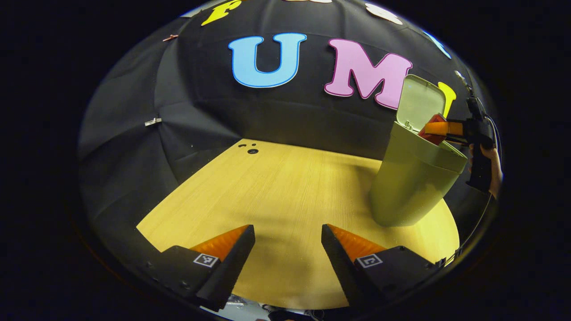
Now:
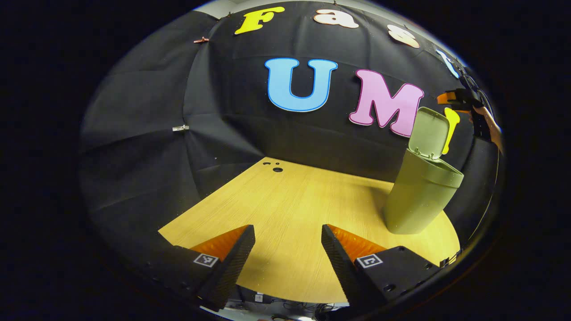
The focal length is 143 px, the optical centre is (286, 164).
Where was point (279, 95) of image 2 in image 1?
[245, 73]
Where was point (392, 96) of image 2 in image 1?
[374, 65]
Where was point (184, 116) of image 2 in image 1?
[156, 109]
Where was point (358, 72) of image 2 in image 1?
[332, 41]
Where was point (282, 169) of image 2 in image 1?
[257, 150]
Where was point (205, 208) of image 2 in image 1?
[176, 200]
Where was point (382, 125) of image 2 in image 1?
[365, 96]
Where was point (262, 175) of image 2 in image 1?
[236, 159]
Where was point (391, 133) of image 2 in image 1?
[376, 104]
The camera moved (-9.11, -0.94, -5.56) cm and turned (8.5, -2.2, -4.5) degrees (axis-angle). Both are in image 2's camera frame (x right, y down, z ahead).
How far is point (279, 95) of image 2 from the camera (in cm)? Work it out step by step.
Same point in image 1: (245, 73)
Lens distortion: too large to triangulate
Depth ≈ 60.8 cm
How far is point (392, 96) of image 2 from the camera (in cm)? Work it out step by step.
Same point in image 1: (374, 65)
Lens distortion: too large to triangulate
Depth ≈ 44.5 cm
